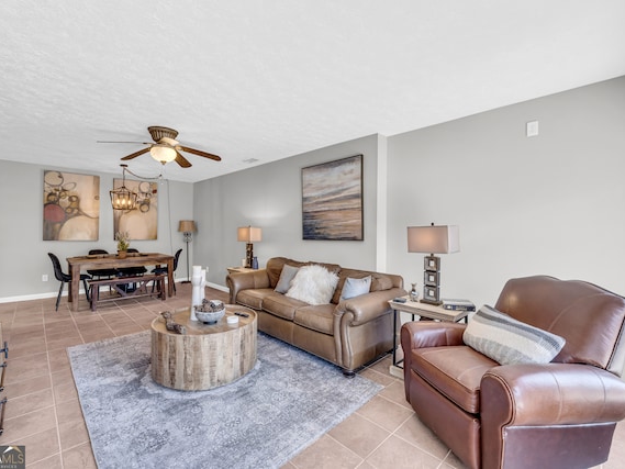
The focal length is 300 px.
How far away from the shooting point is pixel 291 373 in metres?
2.66

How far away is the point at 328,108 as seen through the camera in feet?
9.48

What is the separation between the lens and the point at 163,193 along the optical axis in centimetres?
675

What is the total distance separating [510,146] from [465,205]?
2.15 ft

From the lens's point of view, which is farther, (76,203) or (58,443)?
(76,203)

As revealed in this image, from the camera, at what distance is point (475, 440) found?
1554 millimetres

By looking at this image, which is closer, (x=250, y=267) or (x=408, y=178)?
(x=408, y=178)

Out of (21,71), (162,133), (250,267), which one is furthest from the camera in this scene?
(250,267)

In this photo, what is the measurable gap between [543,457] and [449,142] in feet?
8.96

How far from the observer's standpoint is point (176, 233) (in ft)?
23.1

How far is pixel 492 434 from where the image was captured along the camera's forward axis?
1.47 m

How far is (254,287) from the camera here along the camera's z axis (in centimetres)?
403

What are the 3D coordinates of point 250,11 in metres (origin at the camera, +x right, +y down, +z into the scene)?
(-0.33, -1.20, 1.61)

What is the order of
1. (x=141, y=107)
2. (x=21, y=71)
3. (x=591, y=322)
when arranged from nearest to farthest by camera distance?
1. (x=591, y=322)
2. (x=21, y=71)
3. (x=141, y=107)

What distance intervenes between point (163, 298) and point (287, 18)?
5.01m

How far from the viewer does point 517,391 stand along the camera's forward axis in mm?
1390

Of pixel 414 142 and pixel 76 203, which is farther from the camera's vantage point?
pixel 76 203

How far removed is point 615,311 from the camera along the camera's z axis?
1.64m

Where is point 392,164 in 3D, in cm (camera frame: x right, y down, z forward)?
(98, -86, 370)

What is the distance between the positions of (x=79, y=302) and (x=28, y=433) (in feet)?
12.8

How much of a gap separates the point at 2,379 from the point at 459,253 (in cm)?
426

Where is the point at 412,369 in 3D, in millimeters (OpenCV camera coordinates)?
(688, 933, 2085)

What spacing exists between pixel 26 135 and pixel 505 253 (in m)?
5.59
